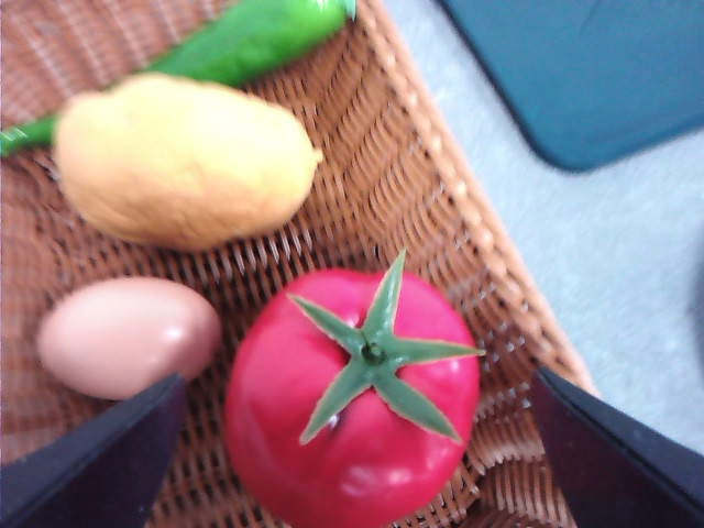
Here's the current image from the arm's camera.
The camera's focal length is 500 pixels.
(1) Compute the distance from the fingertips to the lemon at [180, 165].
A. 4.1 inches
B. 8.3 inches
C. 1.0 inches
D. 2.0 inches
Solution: A. 4.1 inches
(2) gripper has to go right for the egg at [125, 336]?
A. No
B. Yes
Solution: A. No
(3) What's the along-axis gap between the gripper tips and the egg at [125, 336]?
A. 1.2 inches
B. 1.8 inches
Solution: B. 1.8 inches
